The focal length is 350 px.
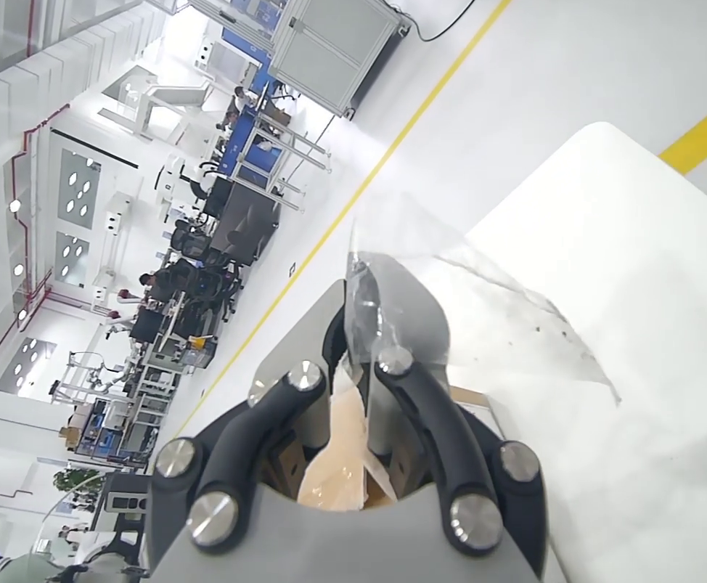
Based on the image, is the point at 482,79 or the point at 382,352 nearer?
the point at 382,352

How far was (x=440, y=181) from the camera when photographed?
168.5cm

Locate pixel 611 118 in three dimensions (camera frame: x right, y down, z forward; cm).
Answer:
(78.9, -52.9, 99.6)

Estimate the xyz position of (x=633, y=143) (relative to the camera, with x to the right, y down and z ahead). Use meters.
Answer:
(0.272, -0.144, 0.316)

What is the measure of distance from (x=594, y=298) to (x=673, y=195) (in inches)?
4.29

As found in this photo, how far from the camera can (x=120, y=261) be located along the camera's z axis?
569.3cm

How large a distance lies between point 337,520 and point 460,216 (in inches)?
60.44

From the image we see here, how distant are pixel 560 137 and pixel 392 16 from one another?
2111 mm

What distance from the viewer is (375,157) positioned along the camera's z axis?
2432 millimetres

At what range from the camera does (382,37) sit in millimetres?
2610

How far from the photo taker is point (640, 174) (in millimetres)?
303

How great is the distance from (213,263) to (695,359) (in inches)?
176.44

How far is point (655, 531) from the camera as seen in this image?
0.228 metres

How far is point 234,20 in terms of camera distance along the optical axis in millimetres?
2627

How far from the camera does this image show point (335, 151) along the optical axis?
10.658 ft

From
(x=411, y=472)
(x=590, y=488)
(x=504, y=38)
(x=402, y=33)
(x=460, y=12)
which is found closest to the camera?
(x=411, y=472)

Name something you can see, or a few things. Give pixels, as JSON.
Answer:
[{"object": "sealing tape", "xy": [523, 319]}]

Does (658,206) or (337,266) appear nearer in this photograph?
(658,206)
